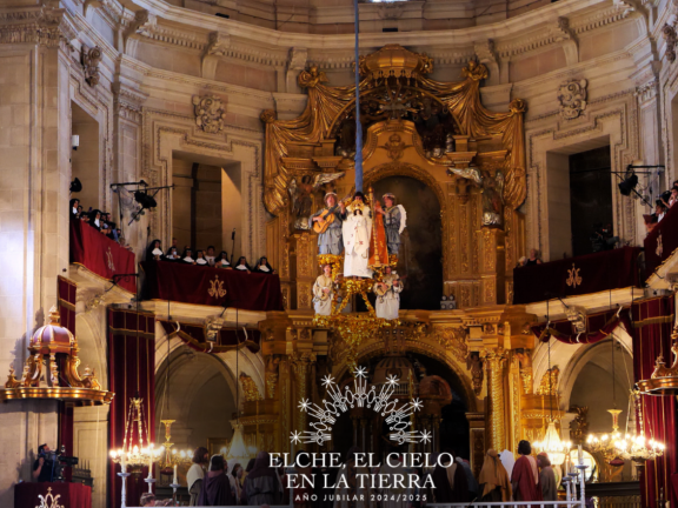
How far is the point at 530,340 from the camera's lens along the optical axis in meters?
29.6

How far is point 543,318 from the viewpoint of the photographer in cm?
2943

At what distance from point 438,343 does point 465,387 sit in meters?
1.08

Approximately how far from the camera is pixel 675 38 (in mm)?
25408

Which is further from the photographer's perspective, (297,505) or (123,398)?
(123,398)

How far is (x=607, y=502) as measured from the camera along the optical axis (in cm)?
3009

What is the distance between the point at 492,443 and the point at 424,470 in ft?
24.0

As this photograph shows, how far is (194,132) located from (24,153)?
21.1 ft

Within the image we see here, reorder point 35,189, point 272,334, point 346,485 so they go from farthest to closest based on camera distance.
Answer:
point 272,334, point 35,189, point 346,485

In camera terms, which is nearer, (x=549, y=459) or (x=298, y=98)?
(x=549, y=459)

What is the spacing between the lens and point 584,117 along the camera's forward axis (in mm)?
29305

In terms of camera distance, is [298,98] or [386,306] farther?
[298,98]

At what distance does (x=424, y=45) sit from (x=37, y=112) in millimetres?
10137

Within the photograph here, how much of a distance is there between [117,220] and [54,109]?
4.00 m

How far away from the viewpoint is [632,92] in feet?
93.0

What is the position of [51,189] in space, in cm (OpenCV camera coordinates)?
(-479, -107, 2377)

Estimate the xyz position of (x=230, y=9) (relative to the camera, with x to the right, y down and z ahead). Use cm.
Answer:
(-233, -522, 3058)

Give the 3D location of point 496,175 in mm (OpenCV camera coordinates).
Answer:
(3336, -1662, 30444)

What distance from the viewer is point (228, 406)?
33.1 m

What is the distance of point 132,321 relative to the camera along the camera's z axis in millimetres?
27177

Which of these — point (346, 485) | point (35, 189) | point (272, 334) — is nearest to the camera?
point (346, 485)

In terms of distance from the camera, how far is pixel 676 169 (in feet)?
84.8

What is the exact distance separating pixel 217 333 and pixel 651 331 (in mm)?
8627
